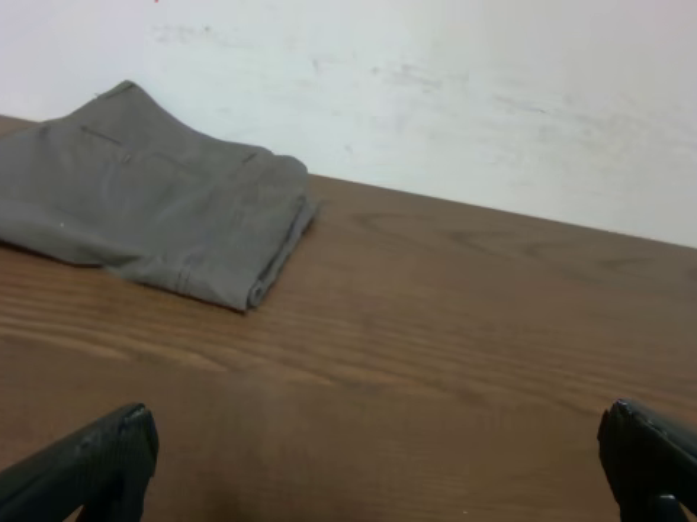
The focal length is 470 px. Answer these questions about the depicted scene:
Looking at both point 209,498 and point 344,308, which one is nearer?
point 209,498

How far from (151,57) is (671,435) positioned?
0.58 meters

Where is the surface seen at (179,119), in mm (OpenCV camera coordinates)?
(-197, -165, 563)

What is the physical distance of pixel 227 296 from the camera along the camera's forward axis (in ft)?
1.14

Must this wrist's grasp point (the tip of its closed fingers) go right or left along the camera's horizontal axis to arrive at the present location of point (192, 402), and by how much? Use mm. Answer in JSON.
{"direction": "left", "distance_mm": 98}

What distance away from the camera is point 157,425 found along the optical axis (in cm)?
27.1

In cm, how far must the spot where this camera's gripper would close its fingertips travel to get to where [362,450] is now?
20.1

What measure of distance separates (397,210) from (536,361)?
0.828 feet

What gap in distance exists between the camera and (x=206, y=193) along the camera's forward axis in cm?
43.8

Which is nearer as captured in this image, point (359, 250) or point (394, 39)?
point (359, 250)

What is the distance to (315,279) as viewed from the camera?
1.362 feet

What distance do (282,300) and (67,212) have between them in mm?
175

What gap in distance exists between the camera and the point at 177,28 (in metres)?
0.51

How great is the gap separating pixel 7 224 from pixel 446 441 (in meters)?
0.34

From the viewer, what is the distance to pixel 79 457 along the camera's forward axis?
0.07 metres

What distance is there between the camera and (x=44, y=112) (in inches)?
22.10

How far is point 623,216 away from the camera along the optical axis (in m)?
0.63

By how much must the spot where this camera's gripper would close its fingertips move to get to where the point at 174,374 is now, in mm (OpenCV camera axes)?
(-114, 38, 207)

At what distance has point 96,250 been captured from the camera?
1.172 feet

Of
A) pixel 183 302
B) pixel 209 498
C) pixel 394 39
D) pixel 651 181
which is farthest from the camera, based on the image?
pixel 651 181

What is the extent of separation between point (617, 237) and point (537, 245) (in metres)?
0.17

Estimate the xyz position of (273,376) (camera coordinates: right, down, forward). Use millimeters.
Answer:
(-49, 77, 316)

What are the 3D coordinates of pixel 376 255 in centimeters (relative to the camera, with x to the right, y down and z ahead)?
(2.9, -0.5, 46.8)

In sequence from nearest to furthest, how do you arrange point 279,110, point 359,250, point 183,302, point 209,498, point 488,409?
point 209,498 → point 488,409 → point 183,302 → point 359,250 → point 279,110

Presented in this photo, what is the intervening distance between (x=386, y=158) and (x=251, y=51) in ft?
0.64

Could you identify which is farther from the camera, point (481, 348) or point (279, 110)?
point (279, 110)

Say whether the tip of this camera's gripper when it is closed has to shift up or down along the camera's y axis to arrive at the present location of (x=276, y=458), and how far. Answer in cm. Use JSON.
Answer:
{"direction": "down", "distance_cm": 7.7}
